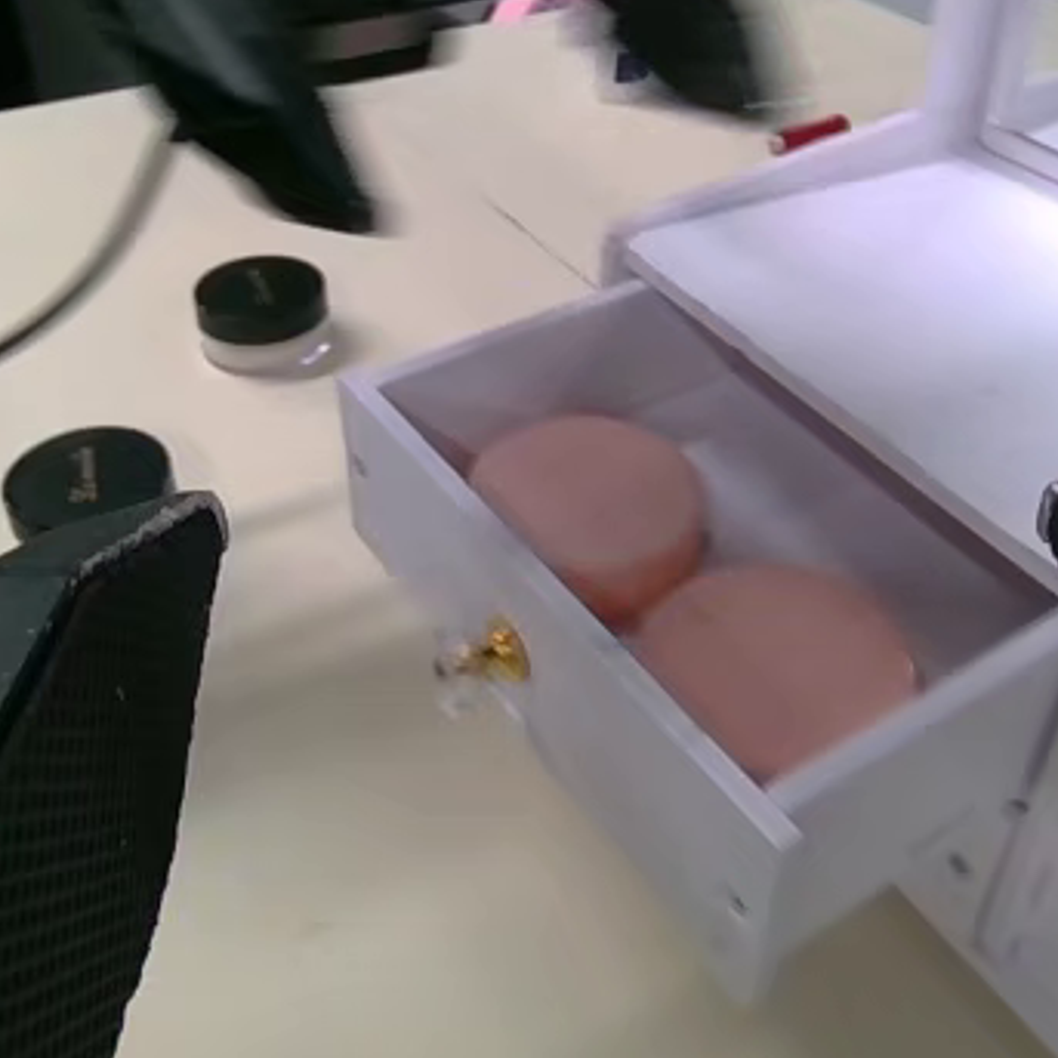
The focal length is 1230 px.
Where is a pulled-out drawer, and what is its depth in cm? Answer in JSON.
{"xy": [754, 862], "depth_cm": 18.9}
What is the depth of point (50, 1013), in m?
0.066
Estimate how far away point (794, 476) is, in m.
0.295
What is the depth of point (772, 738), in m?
0.221
